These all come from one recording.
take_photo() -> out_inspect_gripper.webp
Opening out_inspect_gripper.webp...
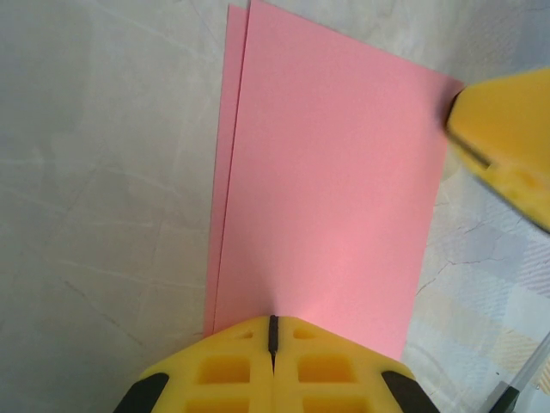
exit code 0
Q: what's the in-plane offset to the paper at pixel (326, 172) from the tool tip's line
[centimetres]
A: About 1.4 centimetres right and 4.1 centimetres up.
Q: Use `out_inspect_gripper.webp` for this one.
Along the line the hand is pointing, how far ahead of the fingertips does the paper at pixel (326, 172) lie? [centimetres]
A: Looks like 1.7 centimetres.
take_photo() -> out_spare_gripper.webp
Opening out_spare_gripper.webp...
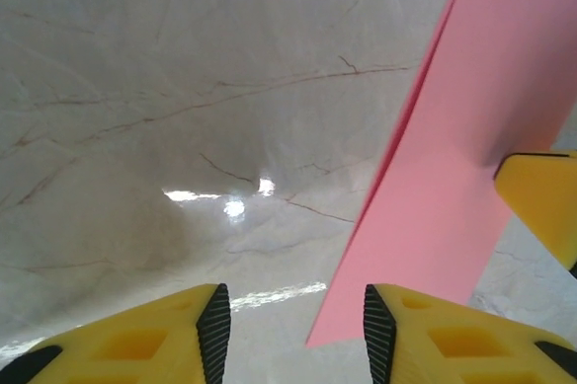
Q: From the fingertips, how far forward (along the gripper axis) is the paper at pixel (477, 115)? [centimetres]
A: Close to 6.2 centimetres.
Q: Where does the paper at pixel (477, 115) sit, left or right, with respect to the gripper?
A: From what I can see, right.
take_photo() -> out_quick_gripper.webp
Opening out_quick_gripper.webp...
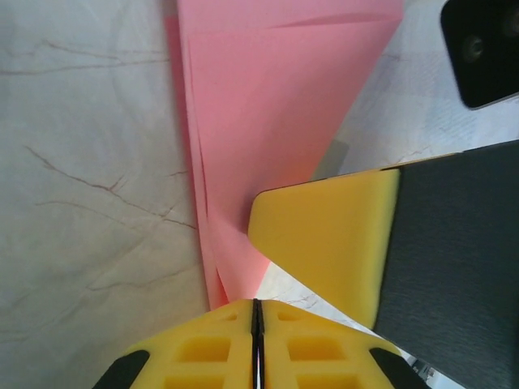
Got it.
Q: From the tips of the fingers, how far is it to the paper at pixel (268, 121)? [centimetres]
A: My estimate: 5.6 centimetres.
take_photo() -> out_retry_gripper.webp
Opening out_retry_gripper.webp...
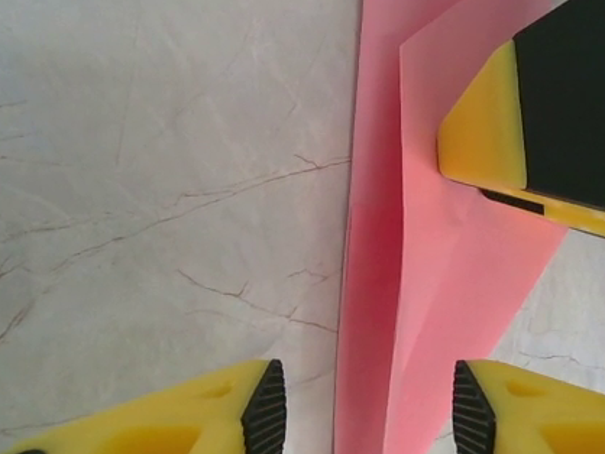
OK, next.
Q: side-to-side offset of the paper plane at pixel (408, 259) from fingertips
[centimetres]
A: About 1.2 centimetres right, I think.
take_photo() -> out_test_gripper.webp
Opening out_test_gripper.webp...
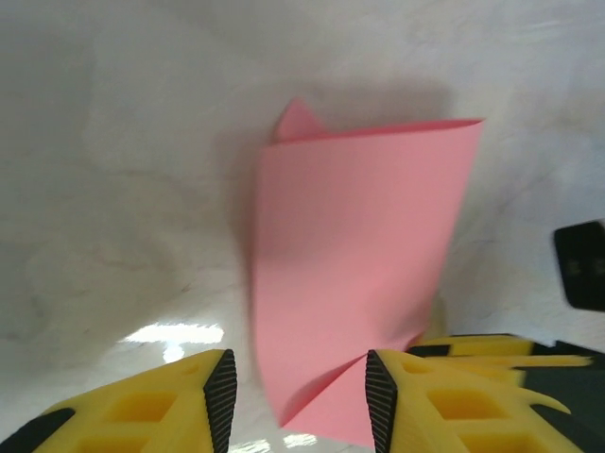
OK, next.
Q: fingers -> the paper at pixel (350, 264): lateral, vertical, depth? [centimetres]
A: Move 1.9 centimetres right, 0.1 centimetres up and 4.8 centimetres forward.
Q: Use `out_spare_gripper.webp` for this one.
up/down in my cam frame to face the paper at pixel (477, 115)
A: Up, toward the paper at pixel (477, 115).
